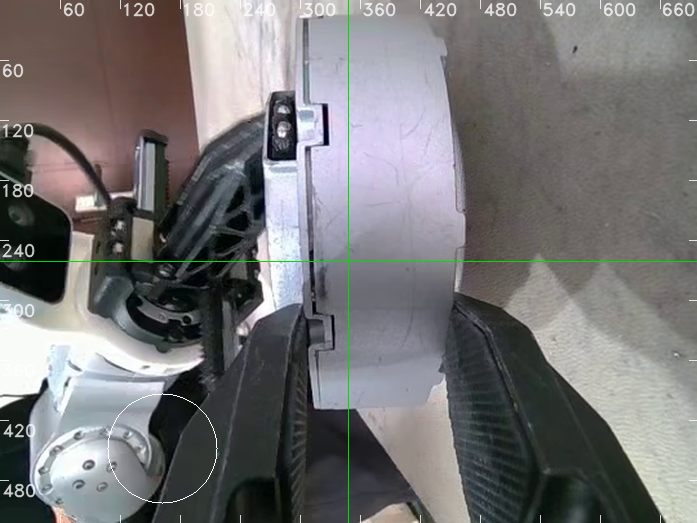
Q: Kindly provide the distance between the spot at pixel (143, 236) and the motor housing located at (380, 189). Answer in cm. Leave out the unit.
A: 11.0
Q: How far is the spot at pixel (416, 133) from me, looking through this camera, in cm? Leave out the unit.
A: 8.8
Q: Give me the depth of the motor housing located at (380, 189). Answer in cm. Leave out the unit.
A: 8.5
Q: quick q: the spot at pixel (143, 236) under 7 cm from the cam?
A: No
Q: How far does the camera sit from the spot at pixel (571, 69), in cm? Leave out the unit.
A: 9.4
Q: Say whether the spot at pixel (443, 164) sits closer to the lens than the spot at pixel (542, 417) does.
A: No
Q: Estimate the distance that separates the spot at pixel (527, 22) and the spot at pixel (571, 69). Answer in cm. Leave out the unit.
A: 1.5
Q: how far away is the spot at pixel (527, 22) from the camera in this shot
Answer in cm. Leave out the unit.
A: 10.2
